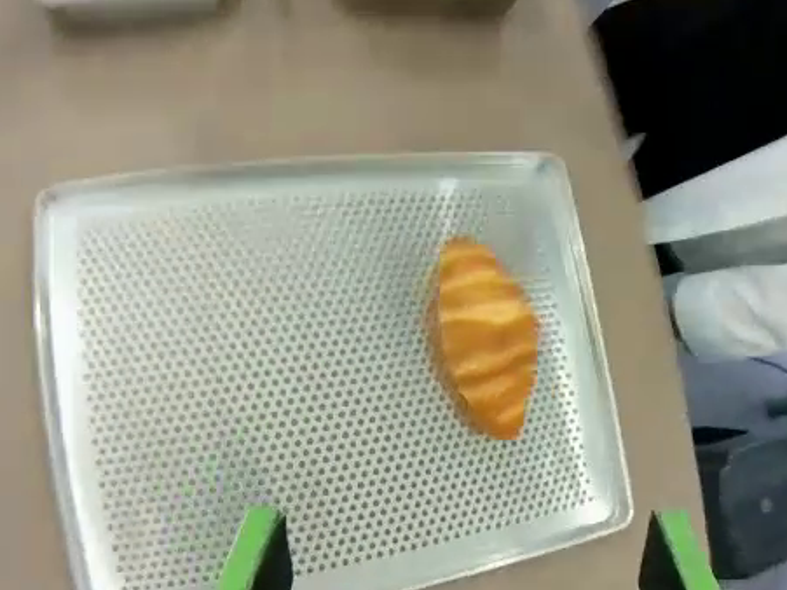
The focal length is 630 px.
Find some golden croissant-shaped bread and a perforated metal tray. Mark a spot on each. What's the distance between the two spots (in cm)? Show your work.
Golden croissant-shaped bread: pixel (484, 337), depth ≈ 41.8 cm
Perforated metal tray: pixel (173, 348), depth ≈ 38.7 cm
Offset in the image plane ≈ 20.5 cm
Depth offset = 41.8 − 38.7 = 3.1 cm
Distance = √(offset in the image plane² + depth offset²) = √(20.5² + 3.1²) = 20.7 cm
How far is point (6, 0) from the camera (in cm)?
37.1
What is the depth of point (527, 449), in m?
0.464
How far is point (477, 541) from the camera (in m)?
0.437
